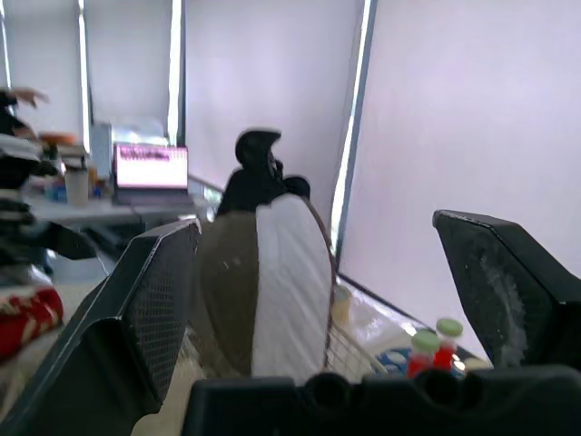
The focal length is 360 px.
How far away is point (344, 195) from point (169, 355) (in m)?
1.11

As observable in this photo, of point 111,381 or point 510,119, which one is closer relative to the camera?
point 111,381

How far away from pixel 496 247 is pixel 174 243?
0.07m

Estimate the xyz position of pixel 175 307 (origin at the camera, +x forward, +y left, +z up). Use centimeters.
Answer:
(8.3, 2.7, -2.2)

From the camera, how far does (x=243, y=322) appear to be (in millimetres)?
183

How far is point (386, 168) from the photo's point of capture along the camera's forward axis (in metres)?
1.01

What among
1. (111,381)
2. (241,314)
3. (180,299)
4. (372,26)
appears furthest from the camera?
(372,26)

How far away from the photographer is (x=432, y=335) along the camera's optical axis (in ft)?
1.56

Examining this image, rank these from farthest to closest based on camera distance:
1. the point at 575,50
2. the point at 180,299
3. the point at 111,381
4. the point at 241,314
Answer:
the point at 575,50, the point at 241,314, the point at 180,299, the point at 111,381

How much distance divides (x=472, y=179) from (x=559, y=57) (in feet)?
0.89

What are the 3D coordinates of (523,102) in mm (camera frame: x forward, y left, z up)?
(692, -468, 229)

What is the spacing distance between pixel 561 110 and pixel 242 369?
748mm

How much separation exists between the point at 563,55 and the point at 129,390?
839 mm

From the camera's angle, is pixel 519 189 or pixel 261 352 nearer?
pixel 261 352

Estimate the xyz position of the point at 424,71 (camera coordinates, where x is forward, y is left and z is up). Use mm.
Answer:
(886, -343, 370)

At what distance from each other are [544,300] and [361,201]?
106.0 centimetres

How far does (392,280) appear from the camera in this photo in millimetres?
1003

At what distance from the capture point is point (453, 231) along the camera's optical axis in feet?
0.31

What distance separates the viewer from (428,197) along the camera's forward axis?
89.0 cm

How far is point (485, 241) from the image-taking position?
3.09 inches

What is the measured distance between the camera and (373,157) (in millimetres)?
1054

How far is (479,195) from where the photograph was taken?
776 millimetres

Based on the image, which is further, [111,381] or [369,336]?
[369,336]
